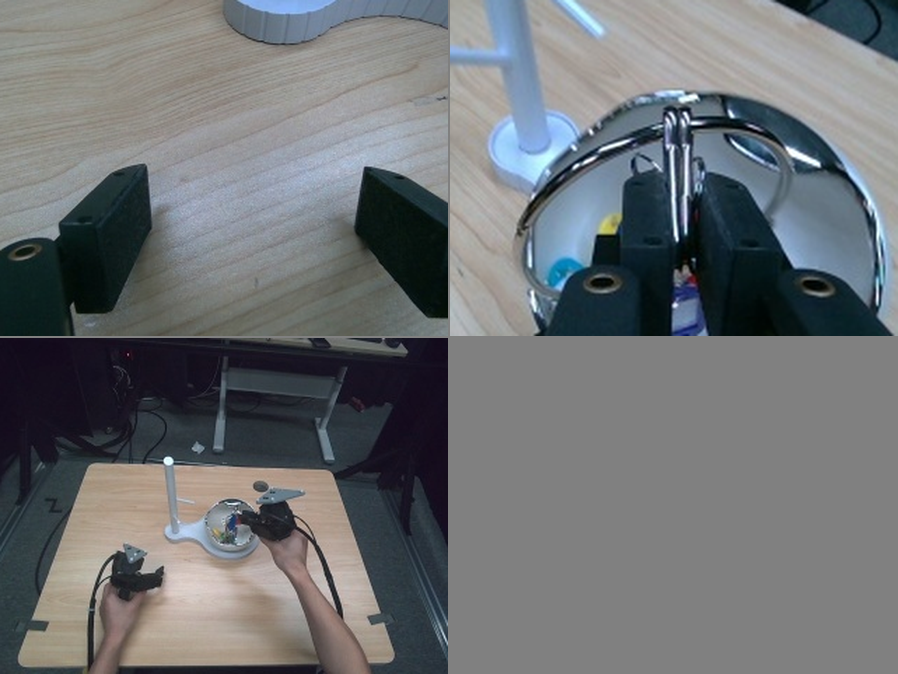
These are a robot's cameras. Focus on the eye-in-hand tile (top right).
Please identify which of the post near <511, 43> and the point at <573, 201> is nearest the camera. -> the point at <573, 201>
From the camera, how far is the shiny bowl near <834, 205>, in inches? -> 6.5 inches
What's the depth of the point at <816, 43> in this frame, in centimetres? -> 40.0 centimetres
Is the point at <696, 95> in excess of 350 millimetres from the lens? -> nope
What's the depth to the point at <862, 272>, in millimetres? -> 153 millimetres
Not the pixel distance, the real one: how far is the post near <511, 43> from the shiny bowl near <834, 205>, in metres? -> 0.168 metres
